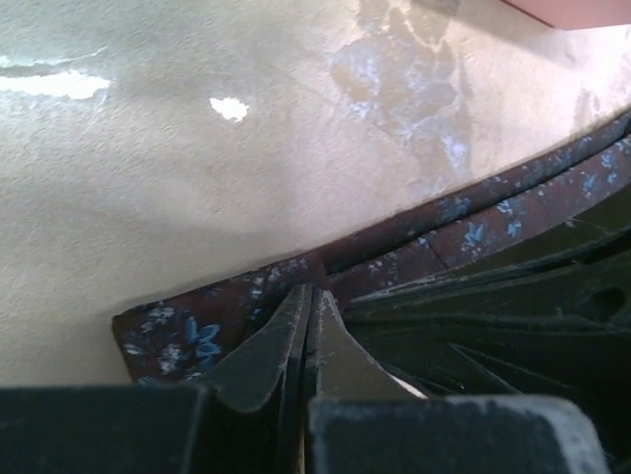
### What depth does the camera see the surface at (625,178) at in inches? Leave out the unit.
14.1

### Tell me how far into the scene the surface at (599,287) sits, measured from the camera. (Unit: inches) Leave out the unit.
3.8

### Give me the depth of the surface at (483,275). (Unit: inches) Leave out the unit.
4.8

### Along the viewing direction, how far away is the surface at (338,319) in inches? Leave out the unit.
4.6

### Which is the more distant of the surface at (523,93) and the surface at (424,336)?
surface at (523,93)

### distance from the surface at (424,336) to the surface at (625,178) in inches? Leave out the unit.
13.0

